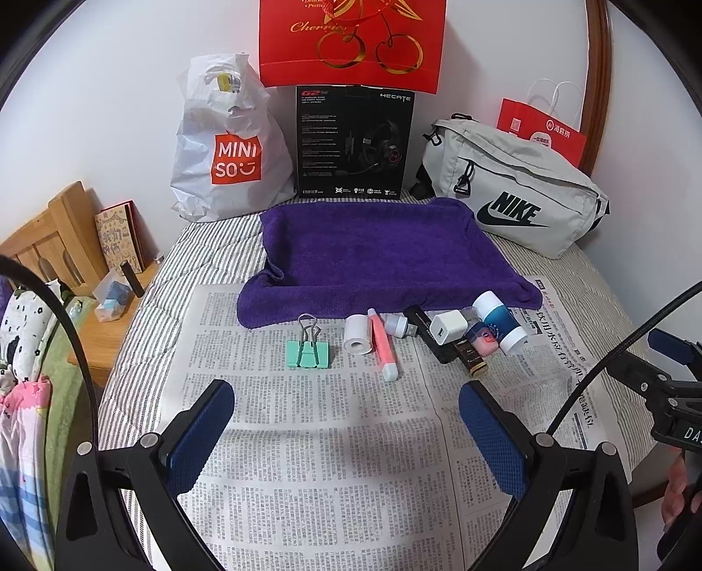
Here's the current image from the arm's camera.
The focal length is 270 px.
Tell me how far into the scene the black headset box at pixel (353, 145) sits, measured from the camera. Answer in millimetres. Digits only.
434
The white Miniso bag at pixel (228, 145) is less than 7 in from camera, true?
No.
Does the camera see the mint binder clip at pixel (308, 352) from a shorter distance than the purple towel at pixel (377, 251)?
Yes.
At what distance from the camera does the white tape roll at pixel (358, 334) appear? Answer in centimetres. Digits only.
26
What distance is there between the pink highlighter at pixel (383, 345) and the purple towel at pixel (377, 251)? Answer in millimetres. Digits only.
171
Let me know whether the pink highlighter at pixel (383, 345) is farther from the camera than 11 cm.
Yes.
